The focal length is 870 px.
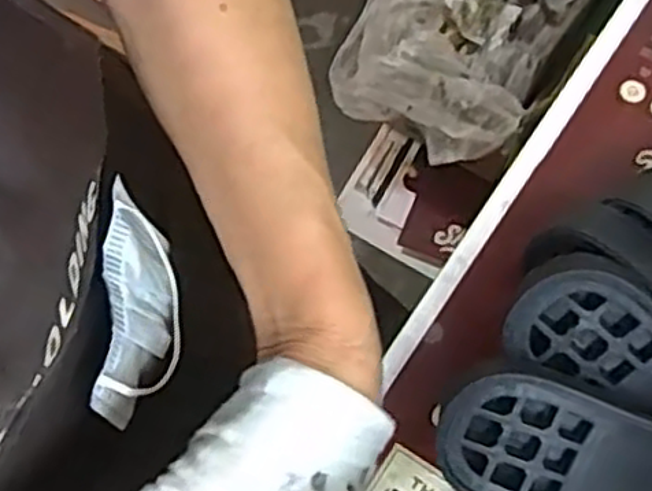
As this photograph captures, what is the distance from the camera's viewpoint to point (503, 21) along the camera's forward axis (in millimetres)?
1182

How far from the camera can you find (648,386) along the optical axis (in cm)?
35.6

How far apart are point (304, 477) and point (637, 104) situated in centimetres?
29.2

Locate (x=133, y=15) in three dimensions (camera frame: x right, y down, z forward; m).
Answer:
(-0.073, -0.085, 0.337)

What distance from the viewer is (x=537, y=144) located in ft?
1.476

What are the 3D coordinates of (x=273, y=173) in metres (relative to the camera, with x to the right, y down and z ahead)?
(-0.019, -0.024, 0.310)

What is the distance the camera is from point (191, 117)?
331 mm

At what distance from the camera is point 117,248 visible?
342 mm

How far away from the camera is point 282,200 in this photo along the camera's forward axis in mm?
310

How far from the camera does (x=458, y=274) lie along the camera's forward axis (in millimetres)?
432

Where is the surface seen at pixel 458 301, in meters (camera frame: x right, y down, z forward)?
(0.072, 0.031, 0.481)

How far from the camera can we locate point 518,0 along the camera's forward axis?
1198 mm

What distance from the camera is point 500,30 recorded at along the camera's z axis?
3.873ft

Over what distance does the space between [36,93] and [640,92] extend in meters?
0.327
